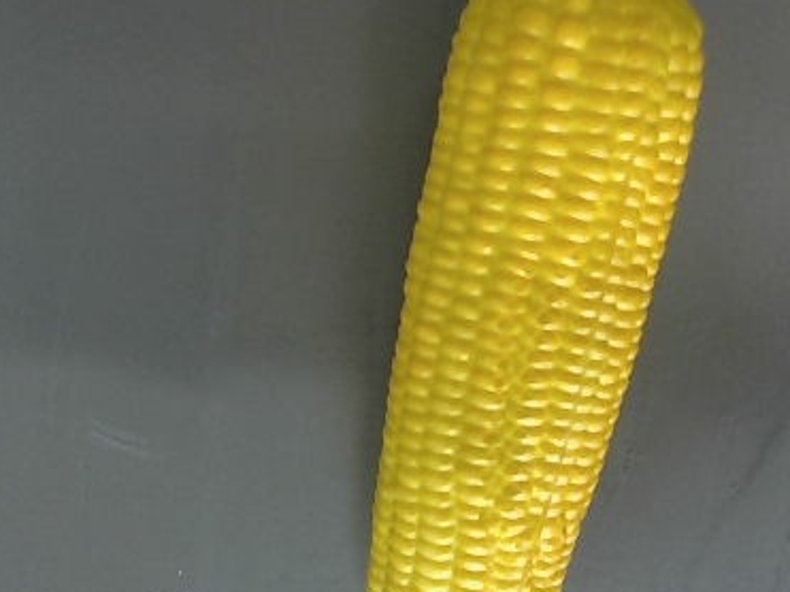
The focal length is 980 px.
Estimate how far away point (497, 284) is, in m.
0.187
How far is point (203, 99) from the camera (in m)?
0.225
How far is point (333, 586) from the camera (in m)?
0.243
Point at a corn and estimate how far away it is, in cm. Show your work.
Pixel: (569, 103)
Endpoints: (397, 343), (624, 390)
Apparent size = √((624 − 397)² + (390 − 343)²) = 232 px
True size ≈ 4.7 cm
Depth = focal length × true size ÷ apparent size = 980 × 4.7 ÷ 232 = 19.9 cm
